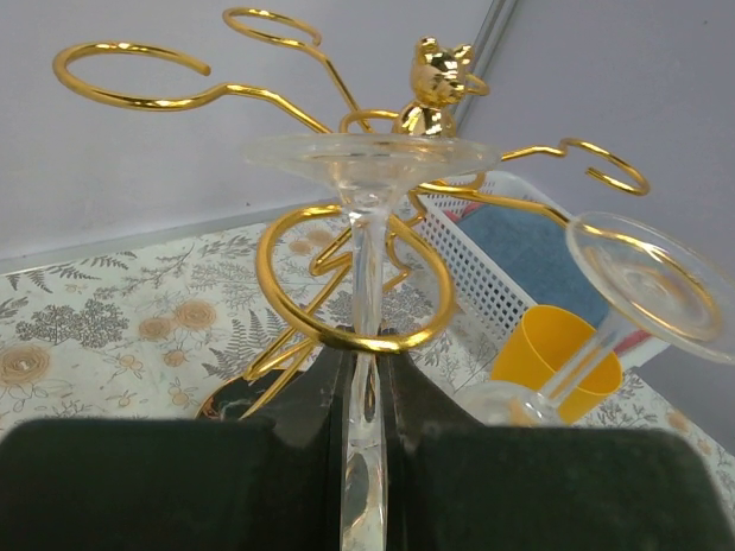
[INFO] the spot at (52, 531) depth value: 3.0 cm
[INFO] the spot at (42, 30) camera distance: 36.0 cm
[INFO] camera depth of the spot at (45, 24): 35.9 cm
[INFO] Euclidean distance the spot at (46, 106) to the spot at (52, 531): 47.7 cm
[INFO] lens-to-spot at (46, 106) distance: 39.8 cm
